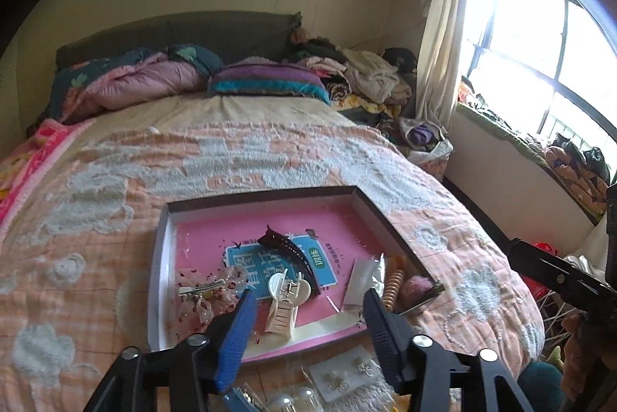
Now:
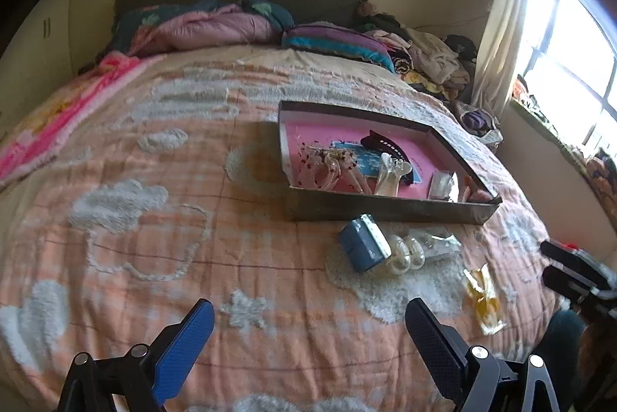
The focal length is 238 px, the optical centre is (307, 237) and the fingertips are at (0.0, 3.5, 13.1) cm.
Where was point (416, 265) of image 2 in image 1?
out of view
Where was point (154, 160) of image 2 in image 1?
[61, 299]
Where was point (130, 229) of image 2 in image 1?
[55, 387]
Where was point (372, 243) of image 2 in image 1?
out of view
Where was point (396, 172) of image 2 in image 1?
[290, 301]
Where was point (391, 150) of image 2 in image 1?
[292, 254]
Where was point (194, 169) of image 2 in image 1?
[90, 315]
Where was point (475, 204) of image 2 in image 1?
[401, 313]
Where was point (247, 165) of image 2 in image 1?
[132, 308]
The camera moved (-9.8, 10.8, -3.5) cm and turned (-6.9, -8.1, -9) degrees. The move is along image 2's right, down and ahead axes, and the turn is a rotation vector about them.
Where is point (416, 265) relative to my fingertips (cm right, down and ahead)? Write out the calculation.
In image 1: out of view, so can't triangulate
Estimated depth: about 20.9 cm
Right of the camera: about 10.4 cm
Down from the camera: about 2.7 cm
Offset = (right, down, depth) - fingertips = (10.4, 2.7, 20.9) - (0.0, 3.5, 13.1) = (10.4, -0.8, 7.8) cm
Between the fingers? no
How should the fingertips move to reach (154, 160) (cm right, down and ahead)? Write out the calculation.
In image 1: (61, 299)
Lens distortion: too large to triangulate
Estimated depth: about 25.1 cm
Right of the camera: about -19.9 cm
Down from the camera: about -9.9 cm
Offset = (right, down, depth) - fingertips = (-19.9, -9.9, 25.1) - (0.0, 3.5, 13.1) = (-19.9, -13.4, 12.0) cm
Between the fingers? no
